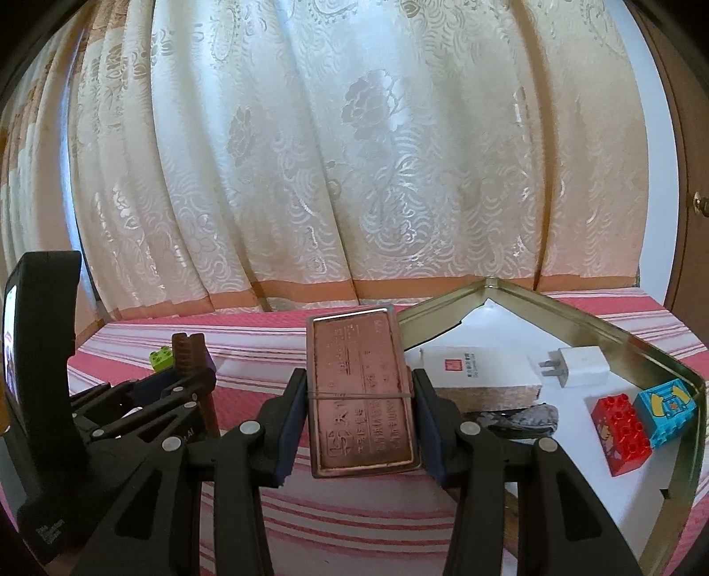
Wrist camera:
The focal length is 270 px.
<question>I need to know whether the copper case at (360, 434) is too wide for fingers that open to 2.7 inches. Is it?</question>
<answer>No</answer>
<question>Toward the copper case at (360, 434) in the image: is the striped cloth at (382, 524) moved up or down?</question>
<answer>Up</answer>
